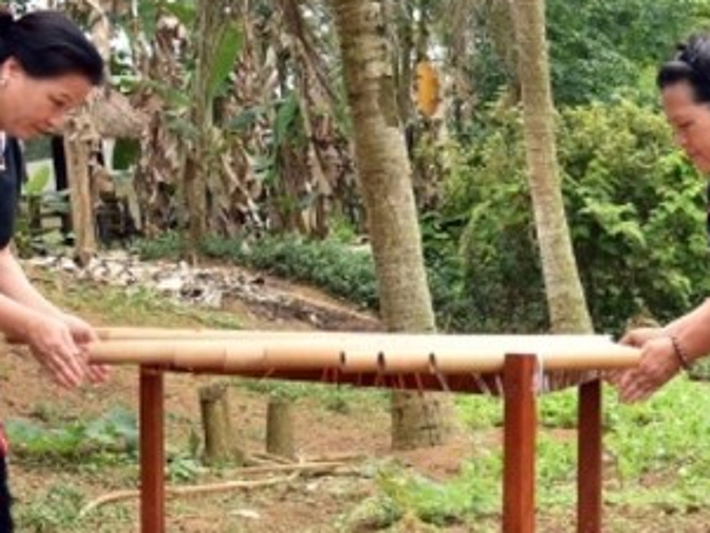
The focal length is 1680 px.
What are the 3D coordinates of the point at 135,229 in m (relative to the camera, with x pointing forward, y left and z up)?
(22.85, 2.92, 0.49)

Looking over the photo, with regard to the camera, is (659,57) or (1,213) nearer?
(1,213)

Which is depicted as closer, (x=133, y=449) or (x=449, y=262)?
(x=133, y=449)

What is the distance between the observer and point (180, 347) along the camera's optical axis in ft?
12.9

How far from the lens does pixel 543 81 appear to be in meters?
12.6

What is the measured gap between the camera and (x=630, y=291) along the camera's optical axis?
15.7 meters

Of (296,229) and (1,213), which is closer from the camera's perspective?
(1,213)

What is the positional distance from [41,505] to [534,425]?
3866 mm

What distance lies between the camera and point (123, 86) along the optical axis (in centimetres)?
1956

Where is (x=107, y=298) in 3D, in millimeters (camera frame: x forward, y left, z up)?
(15873, 2292, -298)

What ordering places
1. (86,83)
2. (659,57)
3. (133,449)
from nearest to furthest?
(86,83), (133,449), (659,57)

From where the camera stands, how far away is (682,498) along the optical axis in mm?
7246

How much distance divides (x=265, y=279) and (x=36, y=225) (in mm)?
3156

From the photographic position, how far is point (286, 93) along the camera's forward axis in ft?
74.4

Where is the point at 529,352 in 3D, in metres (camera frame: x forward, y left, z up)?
(3.80, -0.40, -0.20)

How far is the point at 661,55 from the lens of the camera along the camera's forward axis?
24992 millimetres

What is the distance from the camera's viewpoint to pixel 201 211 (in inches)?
827

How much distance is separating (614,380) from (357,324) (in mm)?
13948

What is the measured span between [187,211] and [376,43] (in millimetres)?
11727

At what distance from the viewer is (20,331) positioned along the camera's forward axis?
12.7 feet

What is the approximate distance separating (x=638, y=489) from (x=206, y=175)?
1374cm

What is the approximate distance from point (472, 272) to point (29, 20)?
13.2 m

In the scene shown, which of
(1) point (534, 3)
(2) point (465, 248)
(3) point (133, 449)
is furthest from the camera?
(2) point (465, 248)
